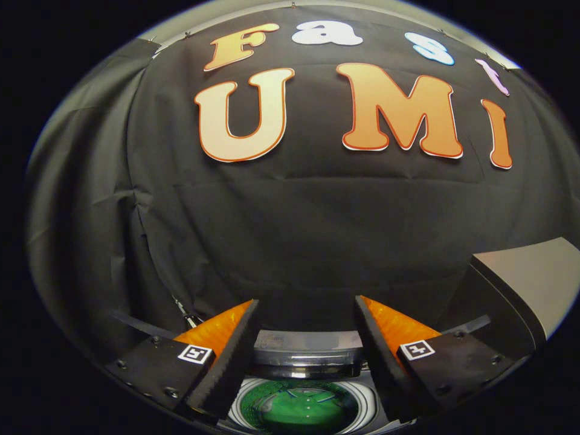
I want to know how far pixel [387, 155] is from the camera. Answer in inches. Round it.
Approx. 17 inches.
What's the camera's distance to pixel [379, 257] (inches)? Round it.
Approx. 21 inches.
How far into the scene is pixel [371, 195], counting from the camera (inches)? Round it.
Approx. 19 inches.
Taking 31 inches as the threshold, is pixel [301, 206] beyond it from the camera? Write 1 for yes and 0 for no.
0
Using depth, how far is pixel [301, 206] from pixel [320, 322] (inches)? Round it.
Approx. 20 inches.
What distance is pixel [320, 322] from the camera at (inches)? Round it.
Approx. 26 inches.
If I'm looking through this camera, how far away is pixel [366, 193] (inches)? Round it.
Approx. 19 inches.
